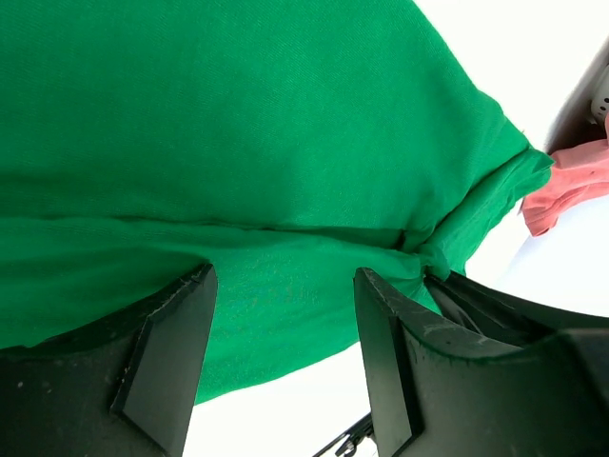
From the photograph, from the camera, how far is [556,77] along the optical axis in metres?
0.293

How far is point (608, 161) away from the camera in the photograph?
0.366m

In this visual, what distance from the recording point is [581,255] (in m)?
0.664

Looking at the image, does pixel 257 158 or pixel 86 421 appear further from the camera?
pixel 257 158

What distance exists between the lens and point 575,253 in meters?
0.671

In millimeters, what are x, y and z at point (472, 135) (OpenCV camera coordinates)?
(103, -56, 217)

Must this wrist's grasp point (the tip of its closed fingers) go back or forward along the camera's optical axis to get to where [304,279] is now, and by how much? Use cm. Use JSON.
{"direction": "forward", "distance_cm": 5.1}

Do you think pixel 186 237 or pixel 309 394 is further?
pixel 309 394

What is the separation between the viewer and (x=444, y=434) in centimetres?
6.4

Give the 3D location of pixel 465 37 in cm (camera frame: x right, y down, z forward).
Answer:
(8.1, -9.4, 17.9)

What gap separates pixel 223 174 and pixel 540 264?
0.769 meters

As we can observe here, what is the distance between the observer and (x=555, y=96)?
32.0cm

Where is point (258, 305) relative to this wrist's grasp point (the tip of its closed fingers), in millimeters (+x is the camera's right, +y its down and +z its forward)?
(-14, 20, 39)

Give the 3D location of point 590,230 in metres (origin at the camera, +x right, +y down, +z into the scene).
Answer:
(0.516, -0.002, 0.650)

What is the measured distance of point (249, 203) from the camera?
142 millimetres

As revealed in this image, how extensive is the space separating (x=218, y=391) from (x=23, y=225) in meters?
0.147

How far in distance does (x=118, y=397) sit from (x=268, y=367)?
0.546 ft

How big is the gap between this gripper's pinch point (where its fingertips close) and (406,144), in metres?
0.094

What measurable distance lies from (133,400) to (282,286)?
0.117 meters

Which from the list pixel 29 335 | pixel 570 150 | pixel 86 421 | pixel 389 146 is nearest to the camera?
pixel 86 421

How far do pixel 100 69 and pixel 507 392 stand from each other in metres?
0.099

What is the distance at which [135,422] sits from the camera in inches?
3.06

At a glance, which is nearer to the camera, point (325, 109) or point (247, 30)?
point (247, 30)

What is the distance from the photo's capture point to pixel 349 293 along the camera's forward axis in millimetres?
237

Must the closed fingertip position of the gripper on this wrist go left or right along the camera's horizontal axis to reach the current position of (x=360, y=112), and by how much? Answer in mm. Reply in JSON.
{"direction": "right", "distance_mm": 31}

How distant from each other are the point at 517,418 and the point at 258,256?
12.6cm

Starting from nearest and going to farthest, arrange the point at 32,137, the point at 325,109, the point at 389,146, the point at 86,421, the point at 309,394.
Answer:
the point at 86,421 < the point at 32,137 < the point at 325,109 < the point at 389,146 < the point at 309,394
